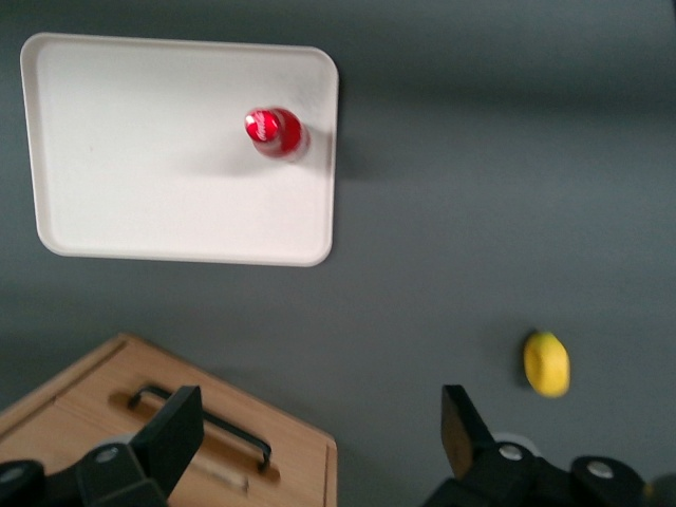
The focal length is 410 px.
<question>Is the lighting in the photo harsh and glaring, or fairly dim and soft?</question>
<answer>Fairly dim and soft</answer>
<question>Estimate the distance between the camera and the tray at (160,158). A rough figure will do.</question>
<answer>about 51 centimeters</answer>
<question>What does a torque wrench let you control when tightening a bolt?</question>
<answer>It lets you control how much twisting force is applied to the bolt.</answer>
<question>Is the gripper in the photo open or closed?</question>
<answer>The gripper is open, with a wide gap between its two black fingers.</answer>
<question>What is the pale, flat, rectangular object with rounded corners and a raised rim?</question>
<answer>A tray</answer>
